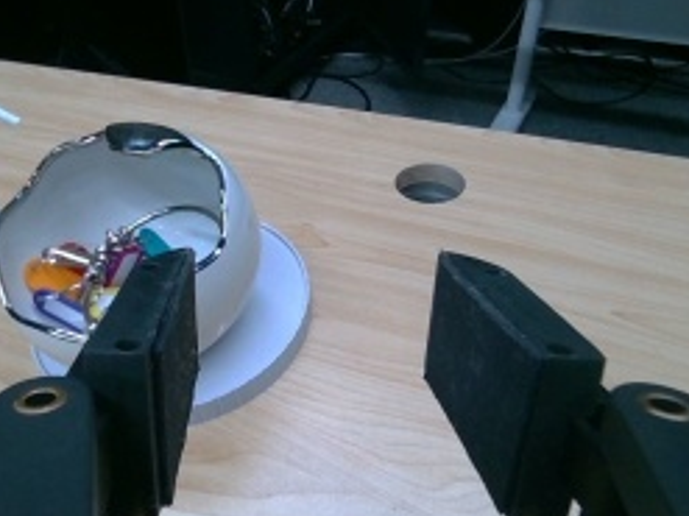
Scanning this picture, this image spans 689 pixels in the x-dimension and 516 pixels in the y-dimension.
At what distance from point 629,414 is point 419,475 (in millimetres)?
231

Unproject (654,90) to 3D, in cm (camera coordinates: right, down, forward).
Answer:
(87.3, -47.7, 187.4)

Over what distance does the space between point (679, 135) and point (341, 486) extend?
172.2 centimetres

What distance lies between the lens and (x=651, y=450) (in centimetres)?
6.4

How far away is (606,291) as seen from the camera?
14.63 inches

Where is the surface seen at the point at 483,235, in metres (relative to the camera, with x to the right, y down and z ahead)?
(0.089, -0.014, 0.411)

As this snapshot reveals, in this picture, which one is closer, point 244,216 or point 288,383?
point 244,216

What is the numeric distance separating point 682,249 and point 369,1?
5.563 ft

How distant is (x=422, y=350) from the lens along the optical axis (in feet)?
1.118

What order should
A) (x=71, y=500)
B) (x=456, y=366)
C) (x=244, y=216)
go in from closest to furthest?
(x=71, y=500) → (x=456, y=366) → (x=244, y=216)

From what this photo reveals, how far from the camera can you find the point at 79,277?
31.6cm

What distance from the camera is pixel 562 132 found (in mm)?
1734

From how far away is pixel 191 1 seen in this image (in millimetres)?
1639

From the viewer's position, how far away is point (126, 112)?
0.553 metres

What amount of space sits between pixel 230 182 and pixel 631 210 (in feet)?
0.913

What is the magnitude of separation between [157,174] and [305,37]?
1713 millimetres

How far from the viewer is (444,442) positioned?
0.298 meters

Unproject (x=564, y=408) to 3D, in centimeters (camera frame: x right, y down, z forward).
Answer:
(2.7, 1.9, 7.8)

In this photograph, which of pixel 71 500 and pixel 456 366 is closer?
pixel 71 500

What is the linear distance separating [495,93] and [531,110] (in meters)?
0.125

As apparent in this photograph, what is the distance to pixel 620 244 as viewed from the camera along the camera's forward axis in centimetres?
40.2

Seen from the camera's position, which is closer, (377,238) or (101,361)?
(101,361)

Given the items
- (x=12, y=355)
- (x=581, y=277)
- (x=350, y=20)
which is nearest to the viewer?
(x=12, y=355)
